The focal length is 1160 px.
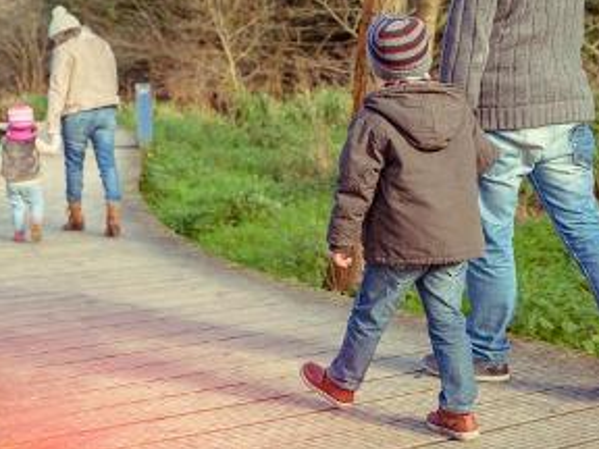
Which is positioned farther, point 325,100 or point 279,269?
point 325,100

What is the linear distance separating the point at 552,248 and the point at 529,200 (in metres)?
1.70

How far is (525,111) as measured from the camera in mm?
3887

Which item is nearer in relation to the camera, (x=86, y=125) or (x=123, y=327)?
(x=123, y=327)

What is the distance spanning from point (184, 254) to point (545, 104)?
13.5ft

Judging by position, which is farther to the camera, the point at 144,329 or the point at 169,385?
the point at 144,329

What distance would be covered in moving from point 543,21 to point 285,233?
501cm

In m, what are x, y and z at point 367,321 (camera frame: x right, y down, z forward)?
(0.22, 0.31, 3.77)

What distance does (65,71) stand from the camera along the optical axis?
8.09 metres

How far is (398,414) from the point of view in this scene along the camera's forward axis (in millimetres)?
3913

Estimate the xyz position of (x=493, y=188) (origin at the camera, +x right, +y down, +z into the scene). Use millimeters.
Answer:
(658, -124, 3997)

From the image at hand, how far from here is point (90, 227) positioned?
912 centimetres

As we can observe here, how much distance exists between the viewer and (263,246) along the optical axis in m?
8.39

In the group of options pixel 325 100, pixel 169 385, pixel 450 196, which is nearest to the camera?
pixel 450 196

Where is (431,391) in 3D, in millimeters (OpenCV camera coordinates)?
(470, 598, 4188)

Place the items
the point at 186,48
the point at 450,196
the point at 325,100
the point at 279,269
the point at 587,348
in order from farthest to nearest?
the point at 186,48
the point at 325,100
the point at 279,269
the point at 587,348
the point at 450,196

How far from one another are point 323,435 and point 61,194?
8662mm

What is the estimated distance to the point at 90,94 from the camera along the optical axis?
817cm

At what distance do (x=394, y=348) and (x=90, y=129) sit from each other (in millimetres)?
4129

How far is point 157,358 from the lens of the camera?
4740 millimetres

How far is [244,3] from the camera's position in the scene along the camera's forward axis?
28.1 meters

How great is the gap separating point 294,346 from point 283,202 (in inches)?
228

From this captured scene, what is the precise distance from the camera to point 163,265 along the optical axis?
23.7 feet
